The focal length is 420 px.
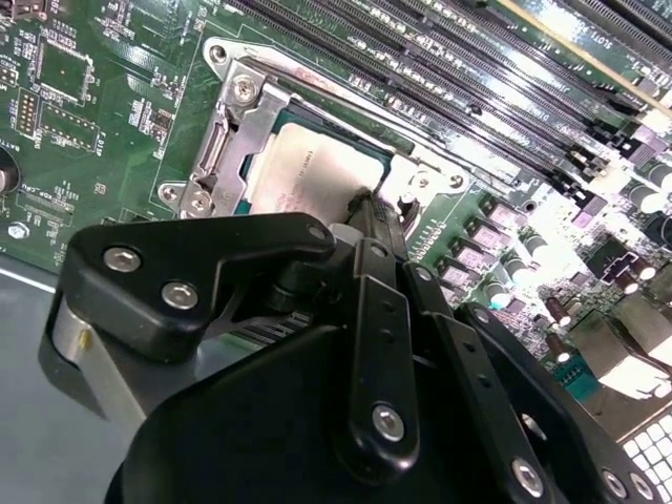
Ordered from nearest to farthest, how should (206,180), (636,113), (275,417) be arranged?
(275,417) → (636,113) → (206,180)

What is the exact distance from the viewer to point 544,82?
0.447 ft

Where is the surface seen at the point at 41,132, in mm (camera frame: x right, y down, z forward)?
(-108, -43, 152)

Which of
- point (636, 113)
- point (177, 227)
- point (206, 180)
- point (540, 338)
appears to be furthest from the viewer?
point (540, 338)

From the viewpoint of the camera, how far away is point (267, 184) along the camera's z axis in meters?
0.152

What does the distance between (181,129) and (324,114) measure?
0.176 ft

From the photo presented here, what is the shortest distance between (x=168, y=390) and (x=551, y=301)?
168mm

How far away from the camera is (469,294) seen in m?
0.184

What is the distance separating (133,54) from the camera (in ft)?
0.451

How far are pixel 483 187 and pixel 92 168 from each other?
0.150m

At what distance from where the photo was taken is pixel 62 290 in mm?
74

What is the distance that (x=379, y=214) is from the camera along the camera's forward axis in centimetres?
14.8

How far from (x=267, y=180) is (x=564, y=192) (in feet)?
0.347

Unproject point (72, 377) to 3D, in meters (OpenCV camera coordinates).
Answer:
(-0.051, 0.025, 0.080)

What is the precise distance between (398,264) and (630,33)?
10.1 cm

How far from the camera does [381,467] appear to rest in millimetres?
61

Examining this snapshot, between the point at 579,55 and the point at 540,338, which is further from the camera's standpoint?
the point at 540,338

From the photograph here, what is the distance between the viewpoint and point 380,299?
9.7 centimetres

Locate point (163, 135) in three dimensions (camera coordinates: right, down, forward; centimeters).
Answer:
(-6.3, -4.1, 15.2)

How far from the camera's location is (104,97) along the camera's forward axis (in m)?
0.145

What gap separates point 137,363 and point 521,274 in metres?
0.147

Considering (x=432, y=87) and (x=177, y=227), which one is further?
(x=432, y=87)

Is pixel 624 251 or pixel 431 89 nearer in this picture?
pixel 431 89
